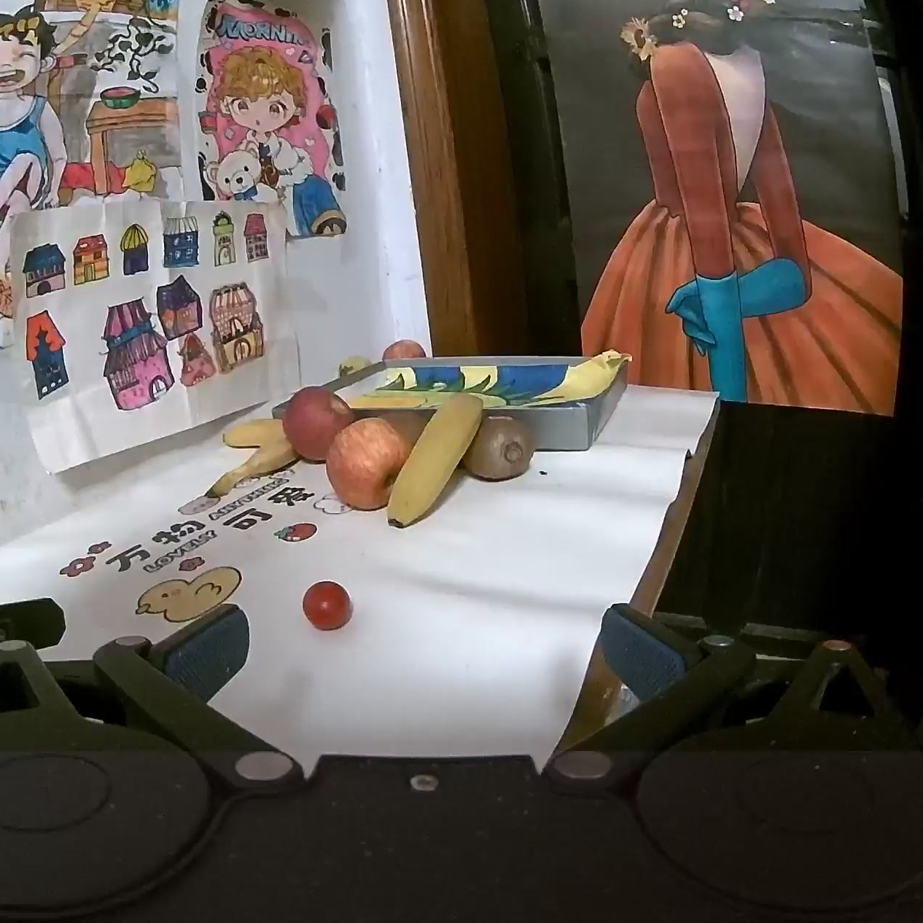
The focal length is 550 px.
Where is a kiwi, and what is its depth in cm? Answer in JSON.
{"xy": [501, 450], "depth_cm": 40.9}
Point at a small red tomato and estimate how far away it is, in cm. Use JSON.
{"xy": [327, 605], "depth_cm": 26.6}
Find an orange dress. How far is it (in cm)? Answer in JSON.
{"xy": [829, 351], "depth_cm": 71.0}
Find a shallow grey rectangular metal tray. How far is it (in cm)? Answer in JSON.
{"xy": [566, 427], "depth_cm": 44.4}
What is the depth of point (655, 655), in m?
0.099
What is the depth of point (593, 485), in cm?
39.6
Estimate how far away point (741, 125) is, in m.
0.634
